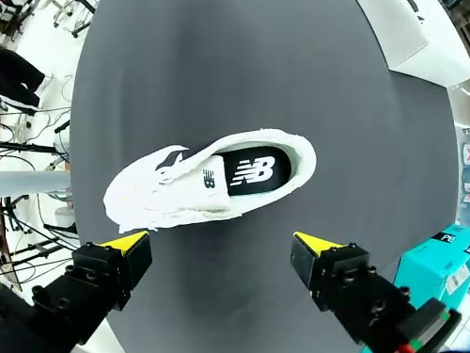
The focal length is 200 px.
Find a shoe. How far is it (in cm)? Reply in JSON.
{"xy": [180, 185], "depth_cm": 20.6}
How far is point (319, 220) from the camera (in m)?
0.277
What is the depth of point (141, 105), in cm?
30.3
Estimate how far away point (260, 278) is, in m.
0.283
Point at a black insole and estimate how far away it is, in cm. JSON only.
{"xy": [255, 169], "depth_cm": 24.2}
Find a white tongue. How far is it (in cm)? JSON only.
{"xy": [200, 190], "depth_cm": 19.6}
